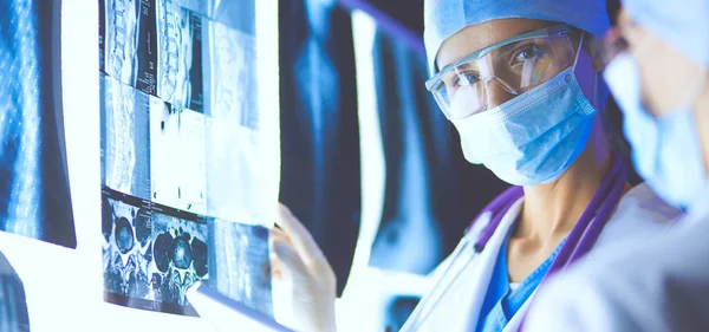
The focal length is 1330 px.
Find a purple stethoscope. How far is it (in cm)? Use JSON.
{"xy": [581, 227], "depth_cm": 122.1}
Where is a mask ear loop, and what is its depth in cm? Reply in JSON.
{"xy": [594, 75], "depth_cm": 127.0}
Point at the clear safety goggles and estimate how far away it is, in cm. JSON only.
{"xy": [502, 71], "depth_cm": 125.7}
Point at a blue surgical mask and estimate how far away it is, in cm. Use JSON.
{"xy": [531, 132], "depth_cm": 124.7}
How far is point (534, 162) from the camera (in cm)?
126.1
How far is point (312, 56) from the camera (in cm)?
142.9
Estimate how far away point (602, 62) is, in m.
1.27
